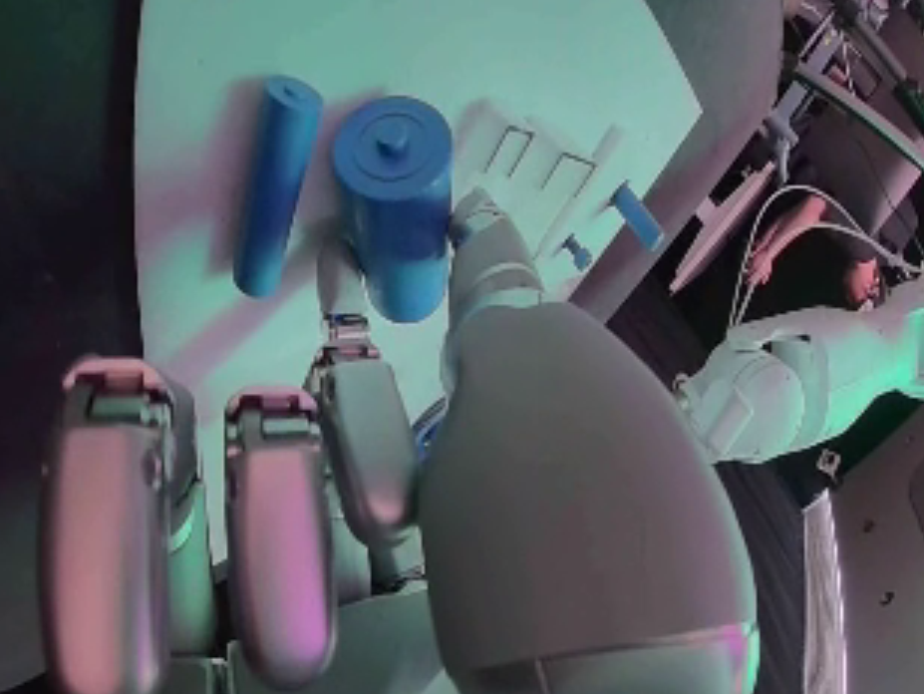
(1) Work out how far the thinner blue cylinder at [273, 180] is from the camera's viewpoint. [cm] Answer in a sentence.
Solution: Measured from the camera, the thinner blue cylinder at [273, 180] is 9.1 cm away.
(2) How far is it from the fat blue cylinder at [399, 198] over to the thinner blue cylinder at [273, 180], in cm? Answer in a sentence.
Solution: Measured point to point, the fat blue cylinder at [399, 198] and the thinner blue cylinder at [273, 180] are 3.2 cm apart.
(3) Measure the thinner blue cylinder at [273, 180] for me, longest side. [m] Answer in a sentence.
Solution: In the real world, the longest dimension of the thinner blue cylinder at [273, 180] is about 0.051 m.
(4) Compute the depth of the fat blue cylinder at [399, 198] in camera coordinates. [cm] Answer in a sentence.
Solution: The depth of the fat blue cylinder at [399, 198] is 10.2 cm.
